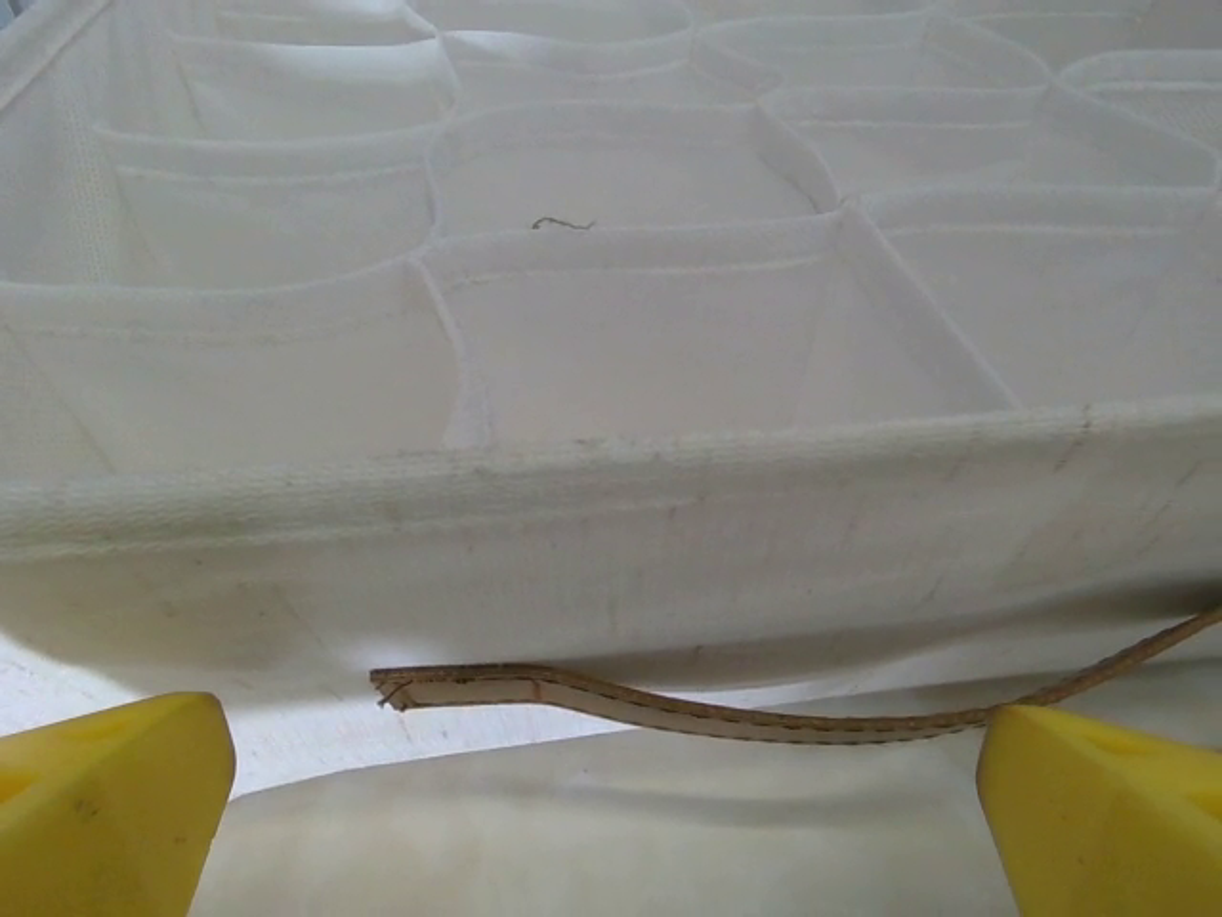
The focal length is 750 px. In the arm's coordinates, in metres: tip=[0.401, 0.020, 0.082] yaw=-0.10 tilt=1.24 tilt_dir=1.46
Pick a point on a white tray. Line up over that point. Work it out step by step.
White tray: at (611, 518)
Going straight down, the gripper lands at: (597, 902)
Gap right in the image: about 0.000 m
Gap up in the image: about 0.009 m
Image right, in the arm's axes = (cos(yaw), sin(yaw)) = (cos(-0.10), sin(-0.10)) = (0.995, -0.100)
Image up, in the arm's axes = (-sin(yaw), cos(yaw)) = (0.100, 0.995)
Move = gap right * image right + gap up * image up = 0.000 * (0.995, -0.100) + 0.009 * (0.100, 0.995) = (0.001, 0.009) m
Target = tip + move = (0.401, 0.020) + (0.001, 0.009) = (0.402, 0.029) m
Length of the move = sqrt(0.001^2 + 0.009^2) = 0.009 m
Lined up before moving (within 0.02 m)? 0.009 < 0.02, so yes
